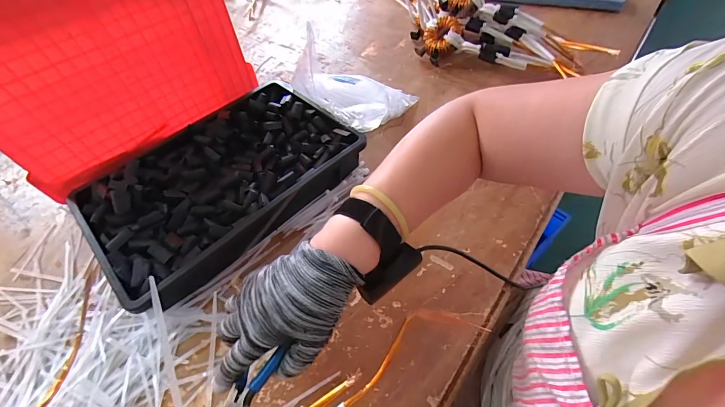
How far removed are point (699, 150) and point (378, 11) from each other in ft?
2.718

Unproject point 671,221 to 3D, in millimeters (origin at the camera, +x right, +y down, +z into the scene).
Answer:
(200, 12, 216)

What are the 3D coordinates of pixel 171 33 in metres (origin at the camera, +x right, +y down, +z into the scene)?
(-0.289, -0.257, 0.504)

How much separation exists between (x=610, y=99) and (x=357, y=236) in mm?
210

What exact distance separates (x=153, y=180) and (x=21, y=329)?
237mm

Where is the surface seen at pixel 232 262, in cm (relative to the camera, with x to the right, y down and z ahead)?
(-18.0, 8.2, 46.2)

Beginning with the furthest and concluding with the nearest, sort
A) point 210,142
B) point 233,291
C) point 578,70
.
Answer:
point 578,70
point 210,142
point 233,291

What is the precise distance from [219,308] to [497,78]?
637 mm

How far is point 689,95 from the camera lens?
0.634ft

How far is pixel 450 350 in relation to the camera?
1.235 feet

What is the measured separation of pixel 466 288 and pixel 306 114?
1.215ft

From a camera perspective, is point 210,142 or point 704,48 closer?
point 704,48

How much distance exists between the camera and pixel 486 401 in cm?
42.0

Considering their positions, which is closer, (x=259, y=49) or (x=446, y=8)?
(x=446, y=8)

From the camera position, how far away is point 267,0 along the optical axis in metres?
0.967

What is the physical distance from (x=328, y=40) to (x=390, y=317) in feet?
2.197

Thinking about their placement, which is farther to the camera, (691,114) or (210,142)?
(210,142)

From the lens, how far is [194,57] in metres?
0.549

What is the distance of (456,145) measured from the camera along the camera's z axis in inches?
12.56

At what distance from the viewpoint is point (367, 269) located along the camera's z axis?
0.289m

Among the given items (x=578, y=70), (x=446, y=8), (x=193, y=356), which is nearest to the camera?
(x=193, y=356)

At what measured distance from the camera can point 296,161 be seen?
1.719 feet

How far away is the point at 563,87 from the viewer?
28.8 centimetres
